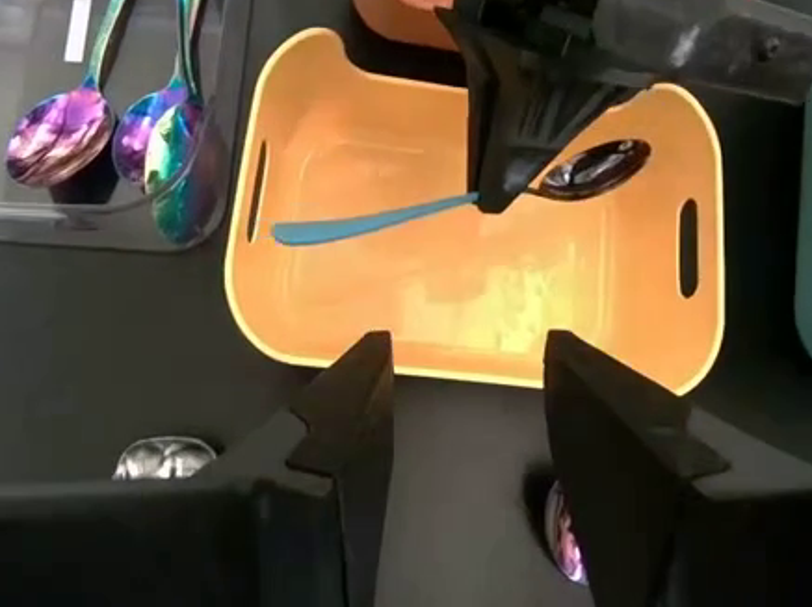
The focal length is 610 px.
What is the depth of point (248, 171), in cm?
24.5
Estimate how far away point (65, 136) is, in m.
0.275
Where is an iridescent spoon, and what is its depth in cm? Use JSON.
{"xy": [60, 140], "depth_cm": 27.4}
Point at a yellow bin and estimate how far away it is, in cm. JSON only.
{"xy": [469, 279], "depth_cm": 31.7}
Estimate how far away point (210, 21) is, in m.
0.335
